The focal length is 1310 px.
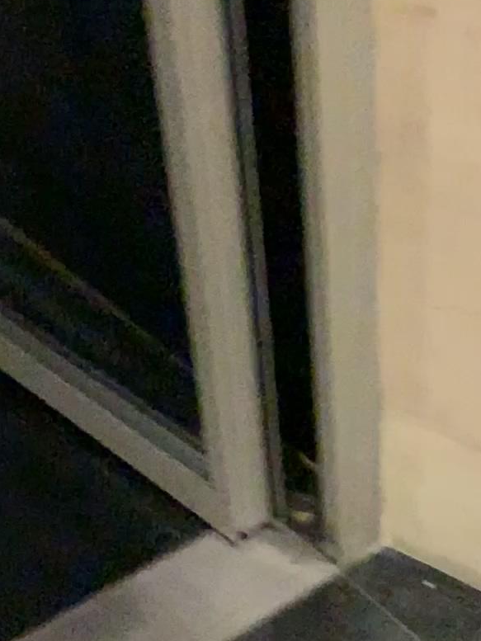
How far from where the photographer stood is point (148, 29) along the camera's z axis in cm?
133

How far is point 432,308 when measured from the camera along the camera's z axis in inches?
54.4

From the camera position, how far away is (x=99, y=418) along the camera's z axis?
71.7 inches

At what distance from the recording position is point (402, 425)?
1.49 metres

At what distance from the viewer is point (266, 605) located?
1584 millimetres
